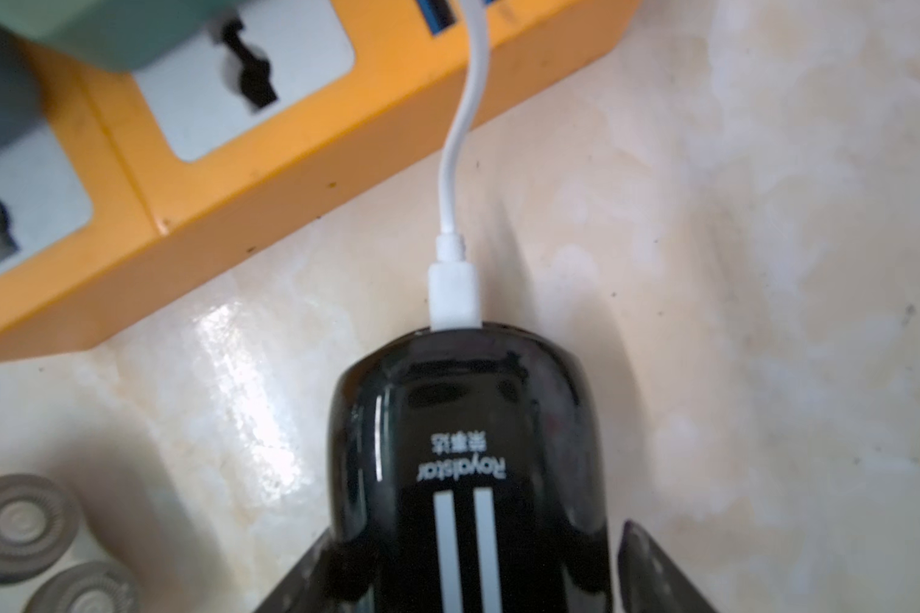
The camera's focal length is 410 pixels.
From the hand camera, give the white power strip at (x=294, y=32)'s vertical offset from the gripper centerline.
A: down: 0.10 m
B: up: 0.10 m
Answer: B: up: 0.10 m
Quick one: lateral offset from the jaws to the white power strip at (x=294, y=32)?
A: right: 0.03 m
B: left: 0.03 m
Answer: B: left: 0.03 m
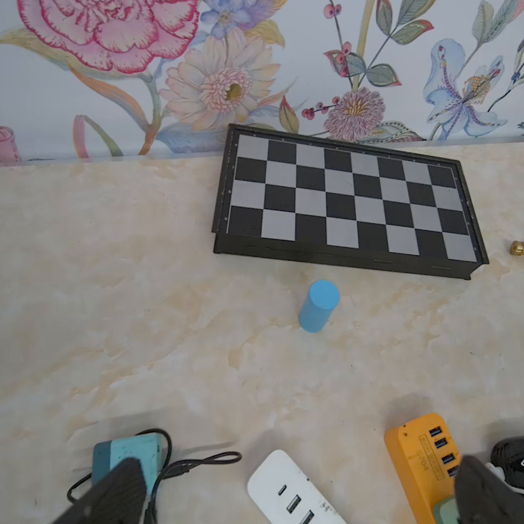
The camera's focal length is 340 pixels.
Quick one: lateral offset from the jaws to the blue cylinder? Give it in m. A rough figure will do.
Answer: Right: 0.02 m
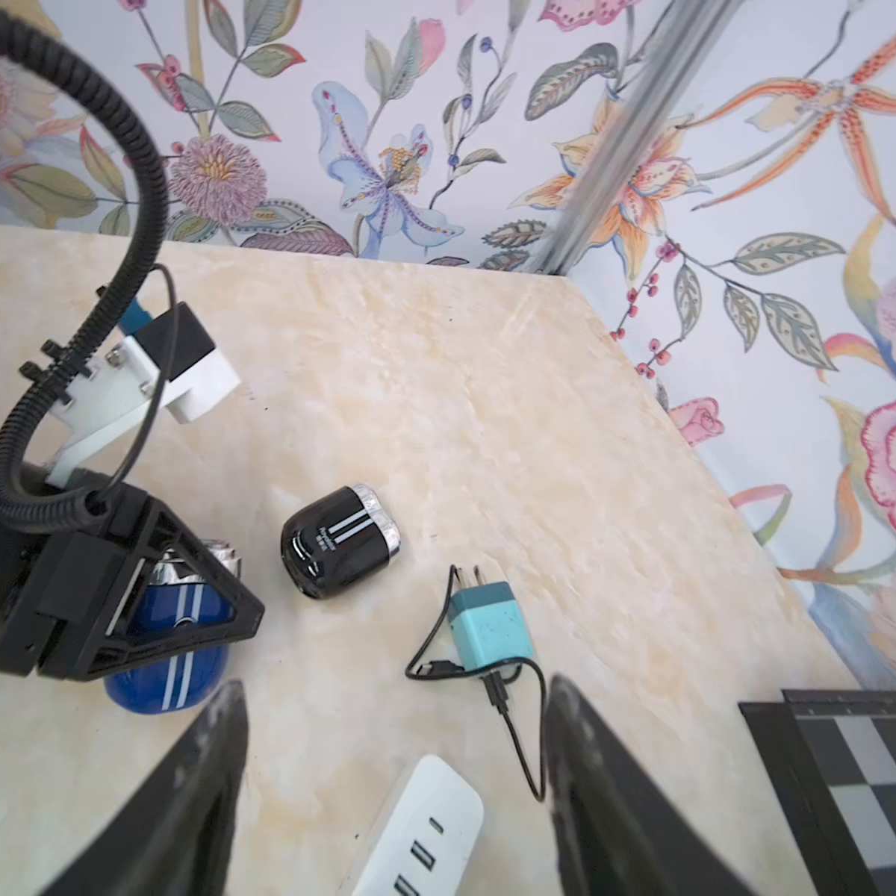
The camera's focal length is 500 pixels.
Quick one: lateral offset from the jaws to the teal adapter at (x=484, y=614)?
A: right: 0.05 m
B: left: 0.05 m
Answer: A: right: 0.05 m
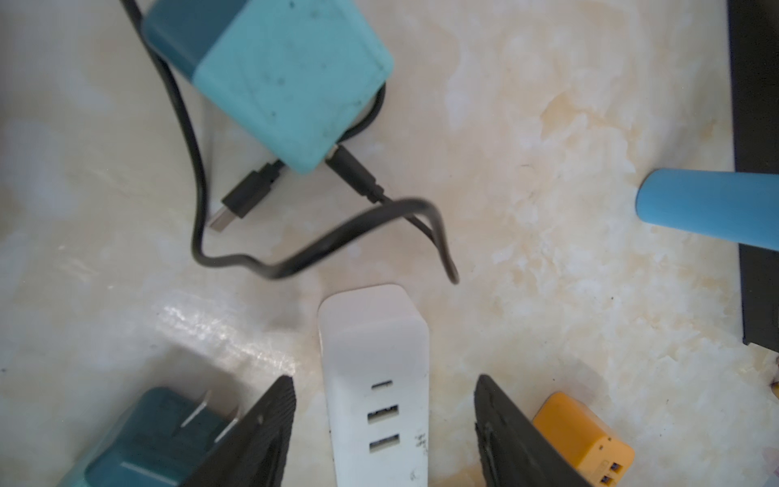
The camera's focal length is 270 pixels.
Quick one: lateral offset from the jaws to the teal cube charger at (x=290, y=63)?
A: right: 0.02 m
B: left: 0.02 m
Answer: B: left: 0.02 m
